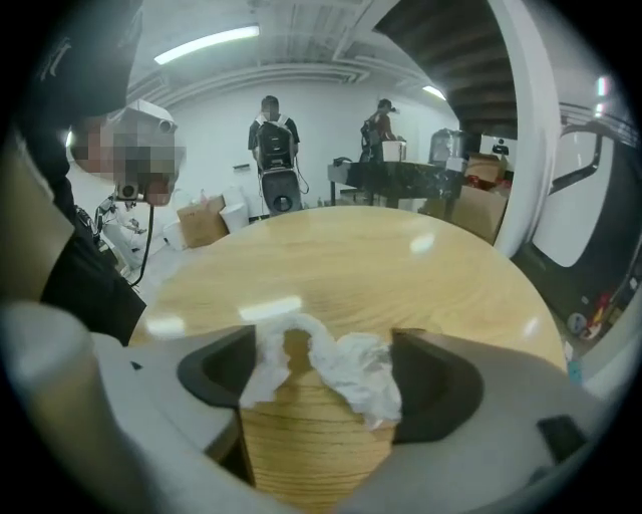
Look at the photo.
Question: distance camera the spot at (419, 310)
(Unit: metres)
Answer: 0.123

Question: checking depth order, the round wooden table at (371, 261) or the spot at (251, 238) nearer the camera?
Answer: round wooden table at (371, 261)

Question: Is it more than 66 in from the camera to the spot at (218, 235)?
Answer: yes

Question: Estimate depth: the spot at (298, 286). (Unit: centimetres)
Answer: 17.0

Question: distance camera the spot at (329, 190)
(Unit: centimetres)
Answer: 289.1

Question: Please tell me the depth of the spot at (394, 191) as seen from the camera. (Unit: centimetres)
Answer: 55.6

